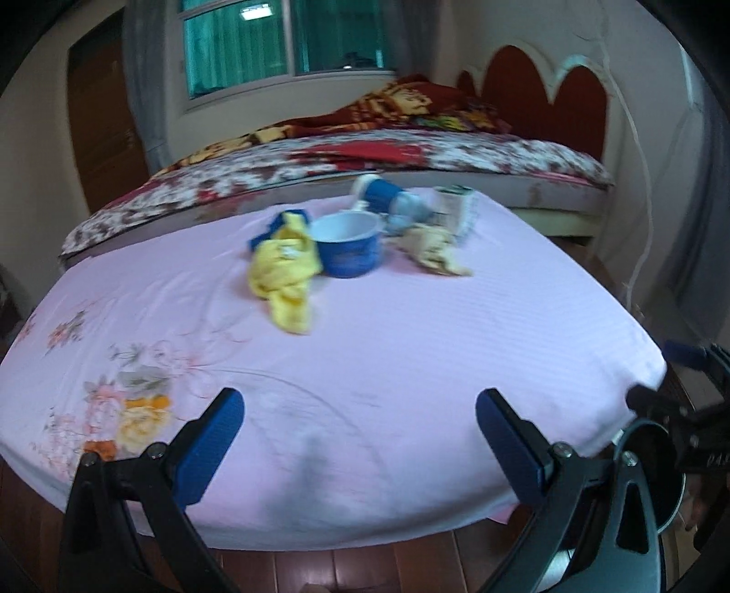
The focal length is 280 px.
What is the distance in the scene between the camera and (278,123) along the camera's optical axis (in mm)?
1336

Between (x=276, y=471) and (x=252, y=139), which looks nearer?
(x=276, y=471)

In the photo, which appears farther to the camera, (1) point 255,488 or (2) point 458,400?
(2) point 458,400

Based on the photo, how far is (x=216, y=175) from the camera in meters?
0.54

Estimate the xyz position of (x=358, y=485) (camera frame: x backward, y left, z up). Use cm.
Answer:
(-14.4, -0.1, -10.4)

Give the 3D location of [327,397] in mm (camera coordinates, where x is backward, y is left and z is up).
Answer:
(-195, 22, -62)

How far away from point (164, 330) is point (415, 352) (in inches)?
10.65

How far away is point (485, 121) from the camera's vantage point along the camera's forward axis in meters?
1.10

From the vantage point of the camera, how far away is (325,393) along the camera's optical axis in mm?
198

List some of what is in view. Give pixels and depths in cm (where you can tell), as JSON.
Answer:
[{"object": "trash bin", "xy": [649, 461]}, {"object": "pink-covered worktop", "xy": [411, 329], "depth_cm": 24.0}]

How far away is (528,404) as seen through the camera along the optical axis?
0.17 meters

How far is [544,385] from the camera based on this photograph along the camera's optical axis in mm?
177

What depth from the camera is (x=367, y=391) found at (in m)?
0.20

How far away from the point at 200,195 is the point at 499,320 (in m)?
0.64

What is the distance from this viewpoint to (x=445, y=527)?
135mm

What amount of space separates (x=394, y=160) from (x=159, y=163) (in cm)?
186.0

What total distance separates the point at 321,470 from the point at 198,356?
0.16 meters

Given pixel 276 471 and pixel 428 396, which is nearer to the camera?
pixel 276 471
